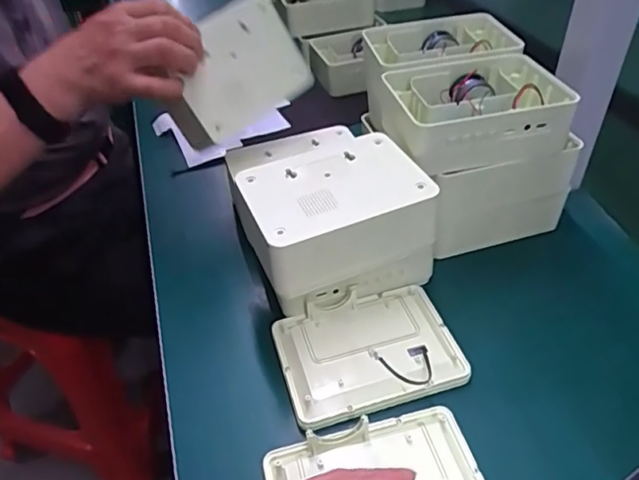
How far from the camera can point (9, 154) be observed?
1.569 ft

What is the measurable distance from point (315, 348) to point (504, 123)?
23.2 cm

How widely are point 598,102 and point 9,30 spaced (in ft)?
2.119

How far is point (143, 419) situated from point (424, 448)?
2.621 ft

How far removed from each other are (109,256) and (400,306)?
0.454m

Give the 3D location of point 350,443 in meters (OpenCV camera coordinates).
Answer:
(0.021, 0.136, 0.360)

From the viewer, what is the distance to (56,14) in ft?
2.613

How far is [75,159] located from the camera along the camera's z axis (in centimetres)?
74.8

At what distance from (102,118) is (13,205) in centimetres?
16.4

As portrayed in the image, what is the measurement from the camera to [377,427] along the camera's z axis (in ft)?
1.230

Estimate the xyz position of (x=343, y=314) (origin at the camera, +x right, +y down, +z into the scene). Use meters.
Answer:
(0.020, 0.061, 0.445)

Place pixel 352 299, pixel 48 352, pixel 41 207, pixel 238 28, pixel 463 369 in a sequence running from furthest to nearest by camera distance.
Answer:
pixel 48 352 > pixel 41 207 > pixel 238 28 > pixel 352 299 > pixel 463 369

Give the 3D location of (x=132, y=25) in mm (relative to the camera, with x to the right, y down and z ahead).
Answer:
(-161, -185, 463)

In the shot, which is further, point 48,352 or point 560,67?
point 48,352

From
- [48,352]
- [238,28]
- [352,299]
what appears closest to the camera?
[352,299]

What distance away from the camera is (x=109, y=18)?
0.449m

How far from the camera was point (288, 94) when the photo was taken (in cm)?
58.9

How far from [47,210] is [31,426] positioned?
1.634ft

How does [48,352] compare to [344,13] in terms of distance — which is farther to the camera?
[48,352]

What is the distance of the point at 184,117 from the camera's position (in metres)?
0.521

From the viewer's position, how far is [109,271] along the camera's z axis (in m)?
0.747

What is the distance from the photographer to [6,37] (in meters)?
0.626

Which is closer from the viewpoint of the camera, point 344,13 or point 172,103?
point 172,103
